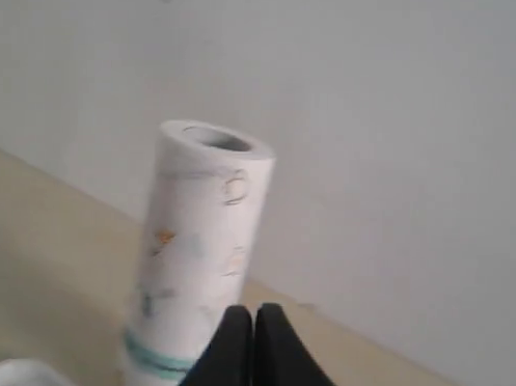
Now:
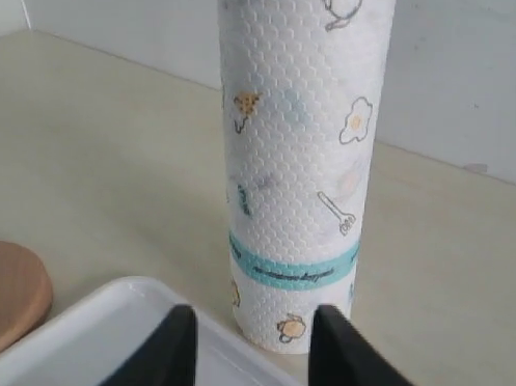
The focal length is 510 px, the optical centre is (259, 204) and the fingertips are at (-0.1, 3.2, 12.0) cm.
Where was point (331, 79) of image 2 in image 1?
[222, 234]
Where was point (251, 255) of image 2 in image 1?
[143, 349]
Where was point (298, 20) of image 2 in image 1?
[208, 196]
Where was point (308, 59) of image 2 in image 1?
[210, 219]
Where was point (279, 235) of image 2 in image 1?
[170, 334]
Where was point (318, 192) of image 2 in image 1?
[202, 306]
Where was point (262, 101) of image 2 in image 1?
[175, 238]
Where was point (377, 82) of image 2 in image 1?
[250, 240]
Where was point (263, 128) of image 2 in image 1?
[173, 256]
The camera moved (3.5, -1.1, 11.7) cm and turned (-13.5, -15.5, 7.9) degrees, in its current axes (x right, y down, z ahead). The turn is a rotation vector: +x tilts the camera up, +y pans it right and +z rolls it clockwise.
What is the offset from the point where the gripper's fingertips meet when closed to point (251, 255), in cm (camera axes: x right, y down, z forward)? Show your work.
Same point in image 1: (143, 349)
Lens distortion: small
Without the rotation = (143, 349) rotated by (13.5, 15.5, -7.9) degrees = (297, 228)
Parallax in x = 297 − 251 = 46 px
Pixels from centre = 297 − 259 = 38 px
Depth = (focal length × move right − pixels from centre × move ahead) / parallax = (510 × 3.5 − 38 × 11.7) / 46 = (1785 − 444.6) / 46 = 1340.4 / 46 = 29.1 cm
Right of the camera = (x − centre x) × depth / focal length = (251 − 259) × 29.1 / 510 = -0.5 cm
Down from the camera = (y − centre y) × depth / focal length = (255 − 204) × 29.1 / 510 = 2.9 cm
From the fingertips = (right, down, depth) − fingertips = (-0.5, 2.9, 29.1) − (-0.1, 3.2, 12.0) = (-0.4, -0.3, 17.1) cm
Would the fingertips close on that exact spot? no
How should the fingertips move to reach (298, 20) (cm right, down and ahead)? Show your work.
Same point in image 1: (208, 196)
Lens distortion: small
Without the rotation = (208, 196) rotated by (13.5, 15.5, -7.9) degrees = (338, 70)
Parallax in y = 70 − 20 = 50 px
Pixels from centre = 70 − 204 = -134 px
Depth = (focal length × move down − pixels from centre × move ahead) / parallax = (510 × (-1.1) − (-134) × 11.7) / 50 = (-561 − (-1567.8)) / 50 = 1006.8 / 50 = 20.1 cm
Right of the camera = (x − centre x) × depth / focal length = (298 − 259) × 20.1 / 510 = 1.5 cm
Down from the camera = (y − centre y) × depth / focal length = (20 − 204) × 20.1 / 510 = -7.3 cm
From the fingertips = (right, down, depth) − fingertips = (1.5, -7.3, 20.1) − (-0.1, 3.2, 12.0) = (1.6, -10.5, 8.1) cm
Would the fingertips close on that exact spot? no
